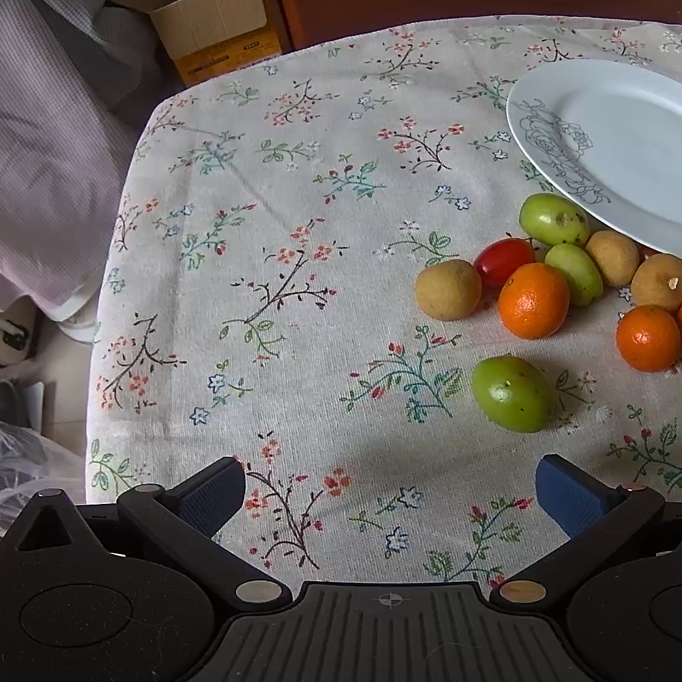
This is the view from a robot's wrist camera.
Question: To push the cardboard box at pixel (216, 32) out of the shot without it ever being centred, should the camera turn left or right?
Answer: right

Question: Would the left arm have the shorter reach to the cardboard box at pixel (216, 32), if arms stood at the photo's left and right edges?
Answer: yes

